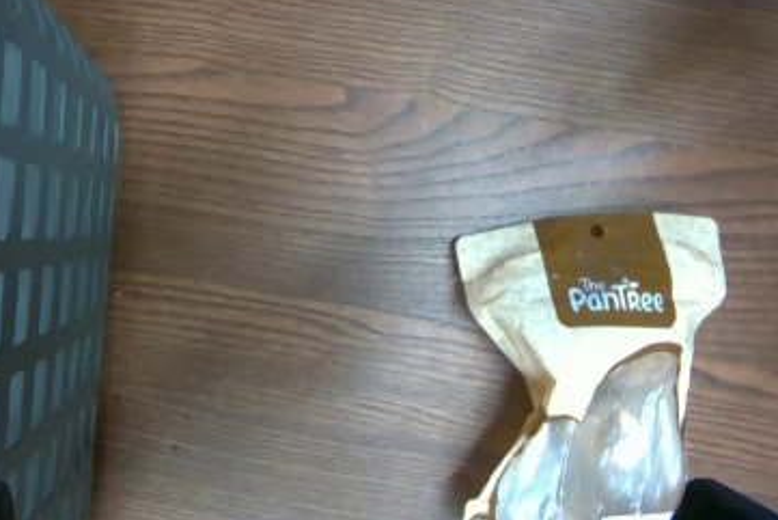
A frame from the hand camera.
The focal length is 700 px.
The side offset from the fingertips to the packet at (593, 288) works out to 138 mm right.
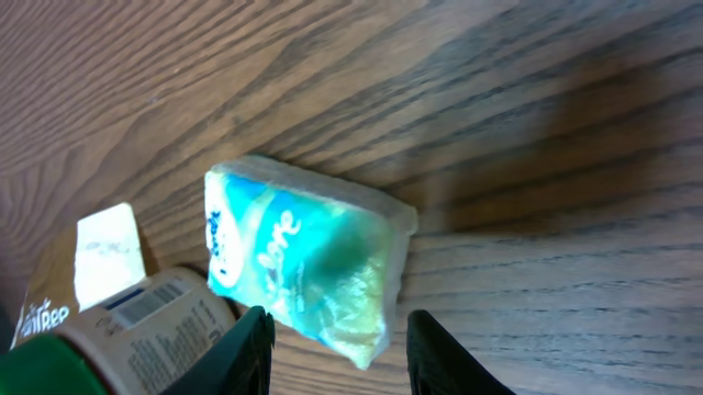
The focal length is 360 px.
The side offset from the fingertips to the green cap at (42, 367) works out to 108 mm left.
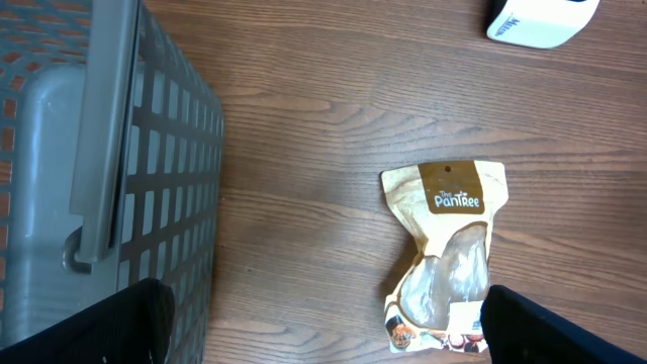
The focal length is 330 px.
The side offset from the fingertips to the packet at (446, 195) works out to 139 mm right.
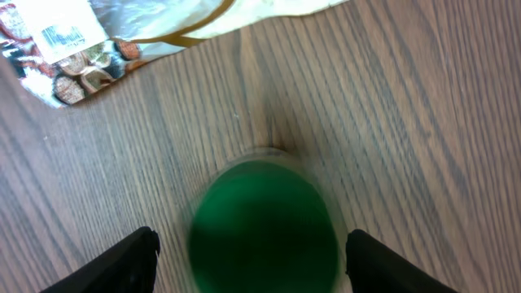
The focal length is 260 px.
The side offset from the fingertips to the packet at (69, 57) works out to 115 mm left.
